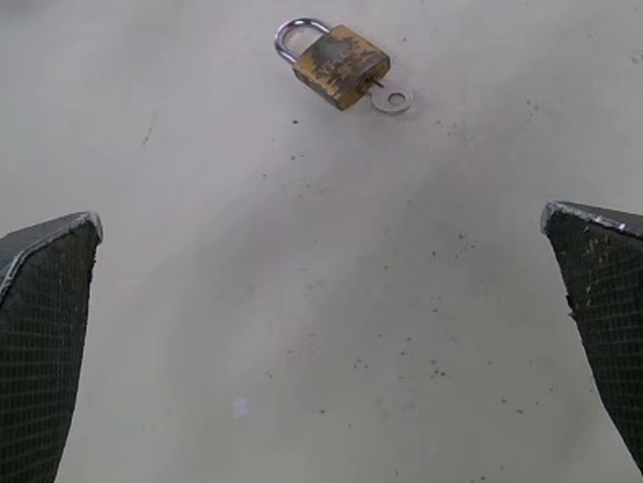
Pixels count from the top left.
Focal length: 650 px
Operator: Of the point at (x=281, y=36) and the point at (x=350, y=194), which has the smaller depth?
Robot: The point at (x=350, y=194)
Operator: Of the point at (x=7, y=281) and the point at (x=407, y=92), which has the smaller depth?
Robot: The point at (x=7, y=281)
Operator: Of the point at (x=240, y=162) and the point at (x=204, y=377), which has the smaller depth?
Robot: The point at (x=204, y=377)
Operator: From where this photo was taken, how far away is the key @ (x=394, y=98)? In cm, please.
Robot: 20.1 cm
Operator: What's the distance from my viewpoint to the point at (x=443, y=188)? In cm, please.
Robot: 18.2 cm
